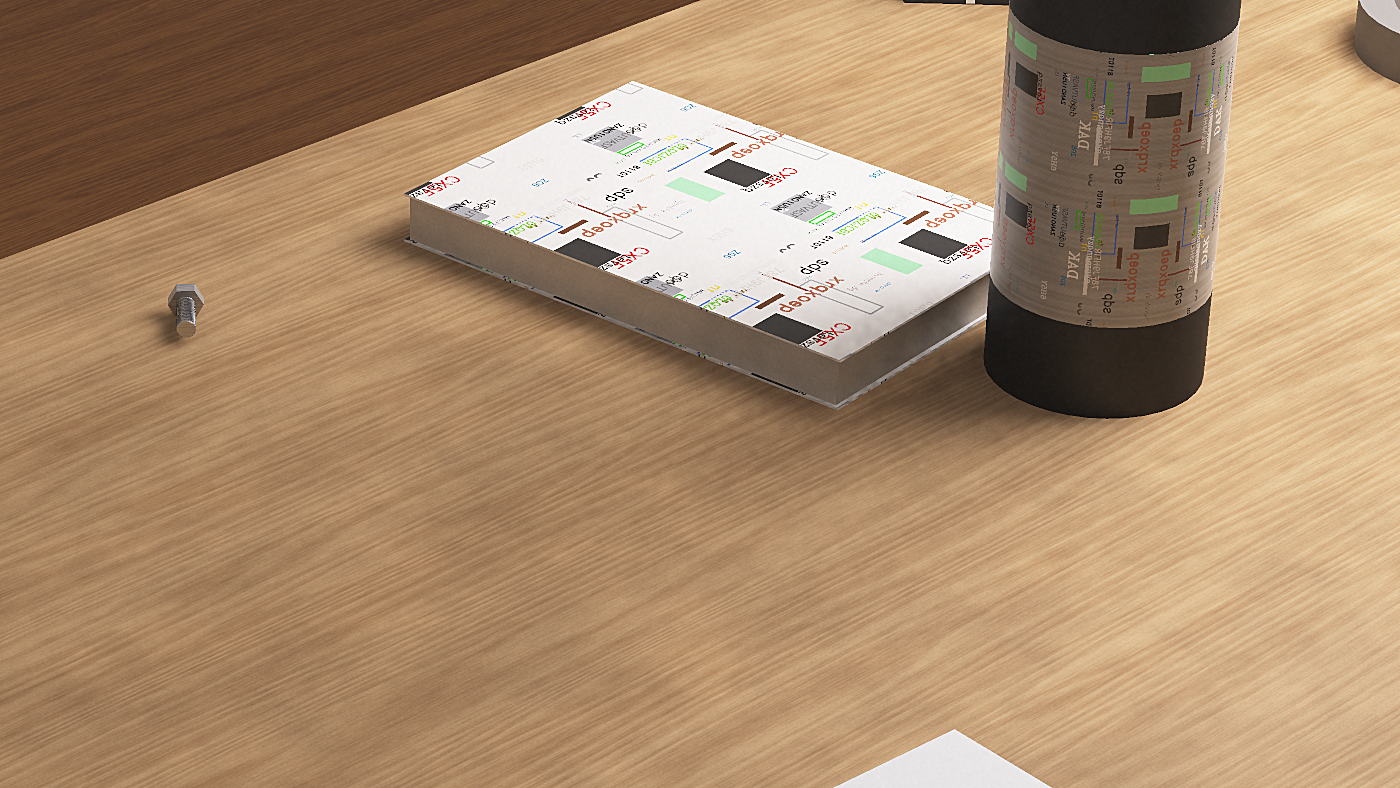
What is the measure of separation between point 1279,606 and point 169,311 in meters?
0.47

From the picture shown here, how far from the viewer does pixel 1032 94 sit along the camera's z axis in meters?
1.62

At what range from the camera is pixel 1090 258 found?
1.63 m

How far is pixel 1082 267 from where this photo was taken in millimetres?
1635

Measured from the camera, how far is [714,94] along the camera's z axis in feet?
6.31

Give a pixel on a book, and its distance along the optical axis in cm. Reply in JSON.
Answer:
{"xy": [720, 241], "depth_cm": 174.1}

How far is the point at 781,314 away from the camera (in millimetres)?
1686

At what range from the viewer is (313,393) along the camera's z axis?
1.66 meters

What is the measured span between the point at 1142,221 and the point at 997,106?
12.01 inches

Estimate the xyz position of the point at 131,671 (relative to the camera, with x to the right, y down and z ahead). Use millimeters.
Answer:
(-197, 96, 1480)

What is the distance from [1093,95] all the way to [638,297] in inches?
8.55

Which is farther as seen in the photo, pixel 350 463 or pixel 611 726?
pixel 350 463

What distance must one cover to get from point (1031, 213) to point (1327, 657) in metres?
0.23

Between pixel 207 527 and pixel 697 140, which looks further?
pixel 697 140

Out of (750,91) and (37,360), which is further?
(750,91)

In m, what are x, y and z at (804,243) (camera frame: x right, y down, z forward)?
(0.043, -0.062, 1.742)

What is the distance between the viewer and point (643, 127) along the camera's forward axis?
1836mm

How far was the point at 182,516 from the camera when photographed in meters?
1.57
